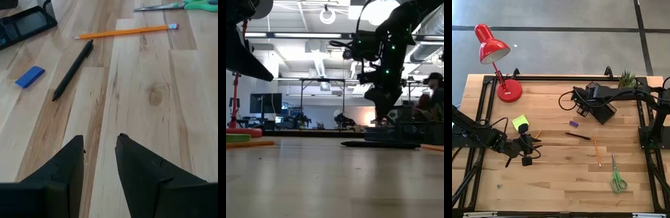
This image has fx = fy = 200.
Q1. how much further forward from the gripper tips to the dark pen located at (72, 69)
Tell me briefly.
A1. Something like 21 cm.

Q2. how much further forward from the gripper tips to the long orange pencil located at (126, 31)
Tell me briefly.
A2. Something like 28 cm.

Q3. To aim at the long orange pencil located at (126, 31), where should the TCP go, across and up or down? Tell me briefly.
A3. Shift 6 cm to the right and 7 cm up.

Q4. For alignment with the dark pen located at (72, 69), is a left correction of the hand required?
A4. Yes

